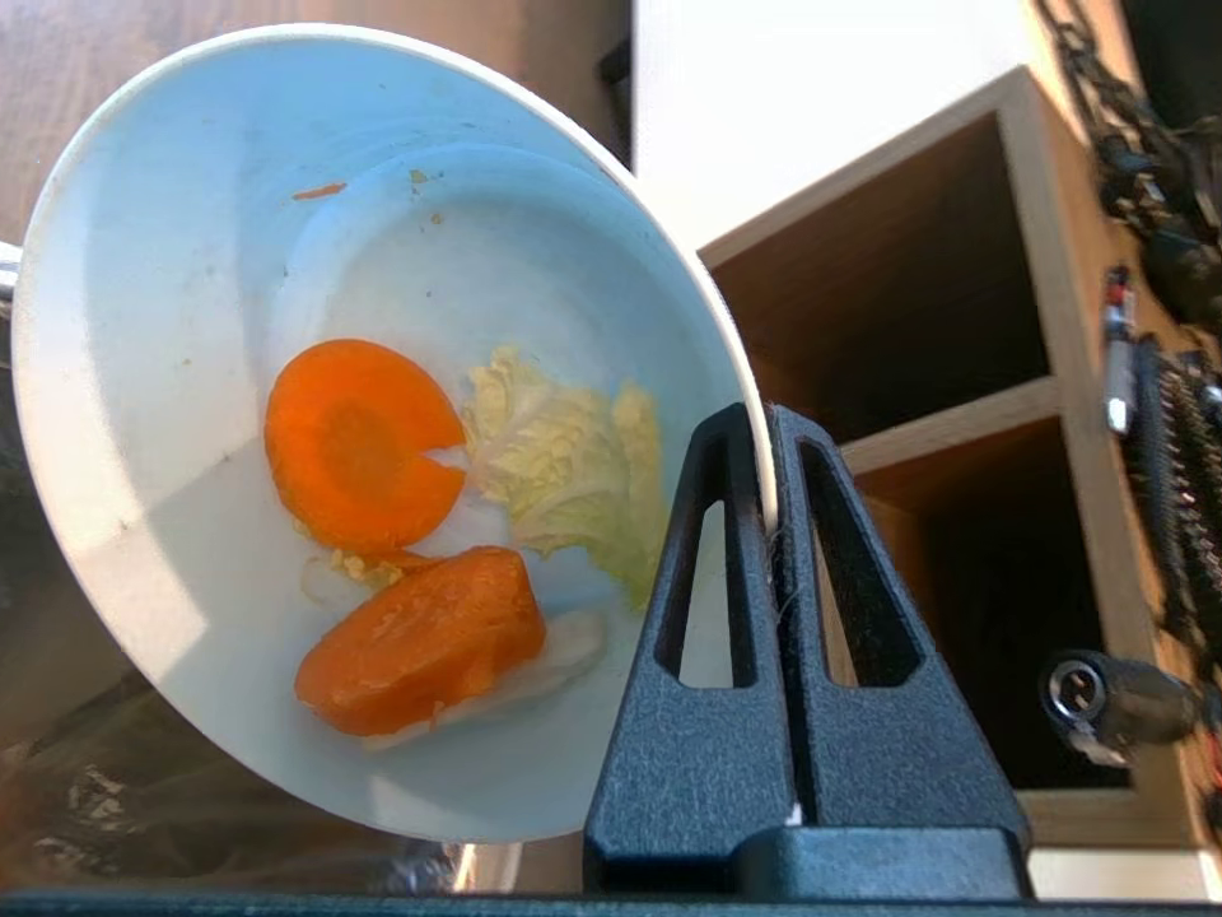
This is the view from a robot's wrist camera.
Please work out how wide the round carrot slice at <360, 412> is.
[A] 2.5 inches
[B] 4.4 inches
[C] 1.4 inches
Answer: [C]
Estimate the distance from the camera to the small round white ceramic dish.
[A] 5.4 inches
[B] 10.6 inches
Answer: [A]
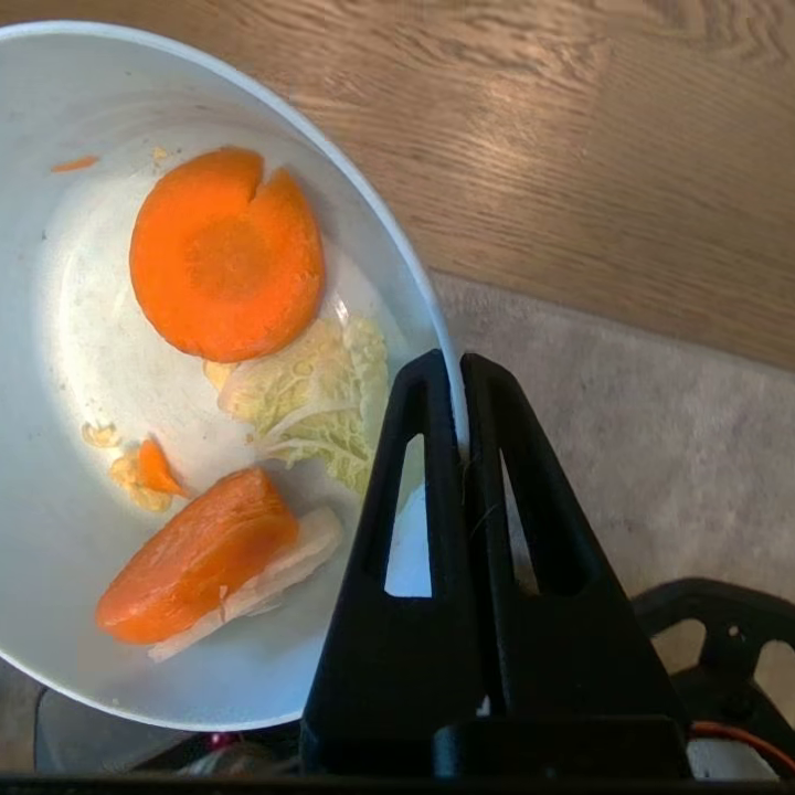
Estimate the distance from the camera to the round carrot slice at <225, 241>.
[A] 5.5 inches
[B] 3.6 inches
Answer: [A]
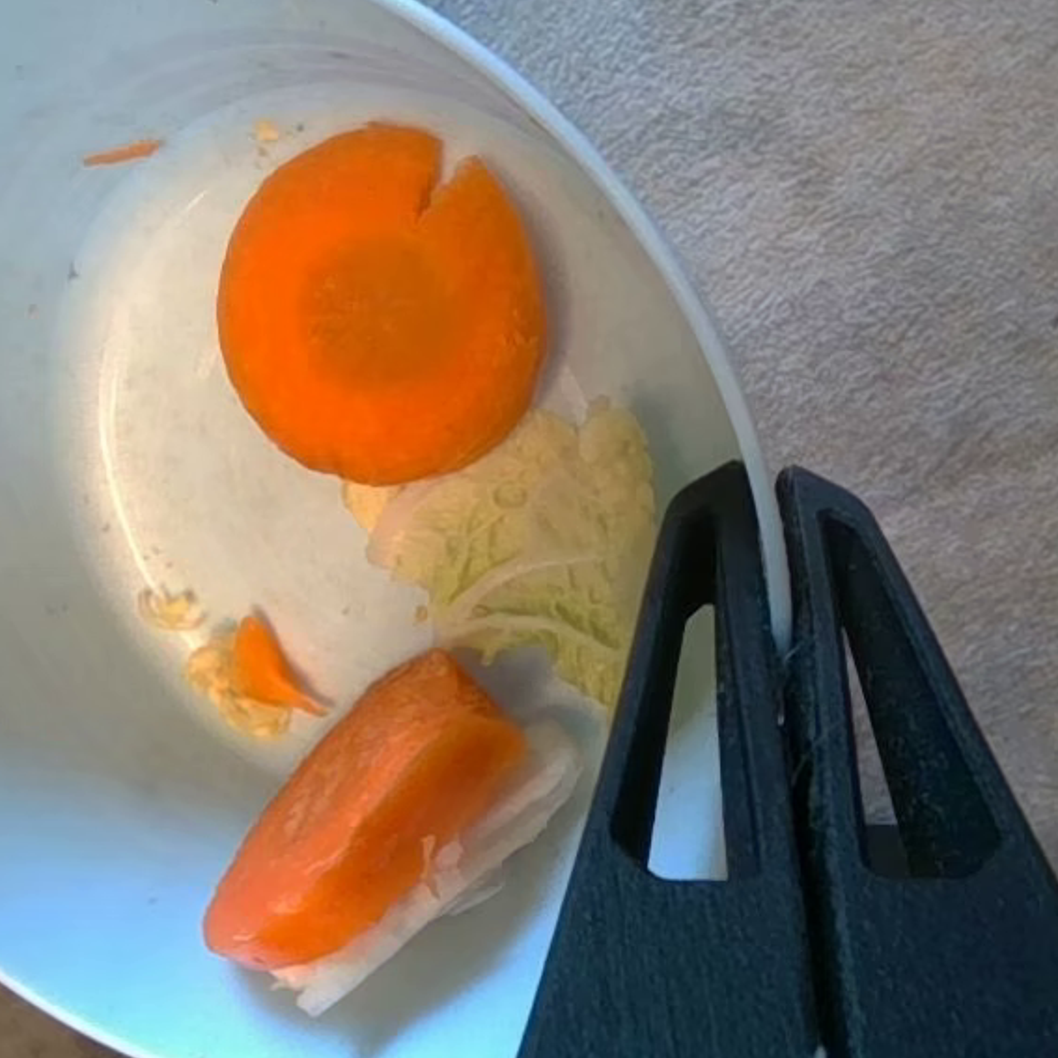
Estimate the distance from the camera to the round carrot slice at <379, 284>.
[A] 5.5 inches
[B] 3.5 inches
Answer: [A]
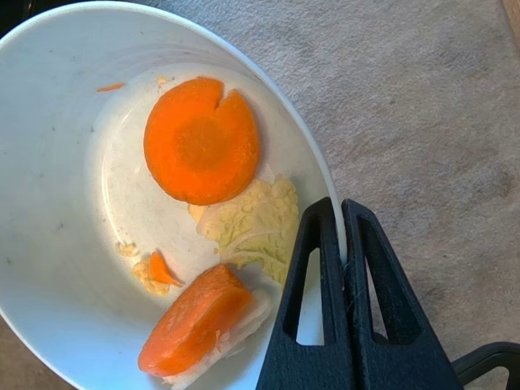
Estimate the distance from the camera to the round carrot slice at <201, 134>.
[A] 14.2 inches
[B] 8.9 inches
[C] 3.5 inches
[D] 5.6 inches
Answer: [D]
